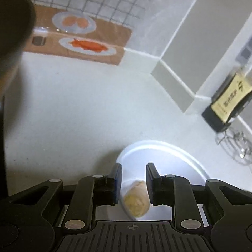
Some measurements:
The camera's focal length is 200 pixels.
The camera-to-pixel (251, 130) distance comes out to 55.4 cm.
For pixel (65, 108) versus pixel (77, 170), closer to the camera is pixel (77, 170).
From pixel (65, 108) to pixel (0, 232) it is 30.2 cm.
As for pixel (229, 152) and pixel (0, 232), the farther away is pixel (229, 152).
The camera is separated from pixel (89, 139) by 31.4 cm.
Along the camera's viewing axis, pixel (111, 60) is 54.3 cm out.
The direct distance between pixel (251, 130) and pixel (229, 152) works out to 14.2 cm.
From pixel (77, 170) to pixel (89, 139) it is 6.6 cm.
